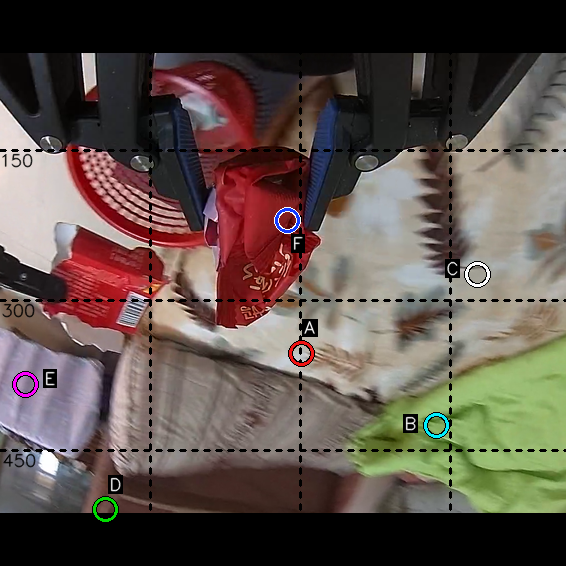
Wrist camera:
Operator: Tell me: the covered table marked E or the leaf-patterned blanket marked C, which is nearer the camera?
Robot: The leaf-patterned blanket is closer.
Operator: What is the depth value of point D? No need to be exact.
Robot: That's 44 cm.
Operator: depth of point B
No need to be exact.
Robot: Depth: 59 cm.
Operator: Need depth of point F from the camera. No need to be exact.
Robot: I'd estimate 11 cm.
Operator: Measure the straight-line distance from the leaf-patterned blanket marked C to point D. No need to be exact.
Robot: Just about 78 cm.
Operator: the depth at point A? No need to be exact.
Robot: About 53 cm.
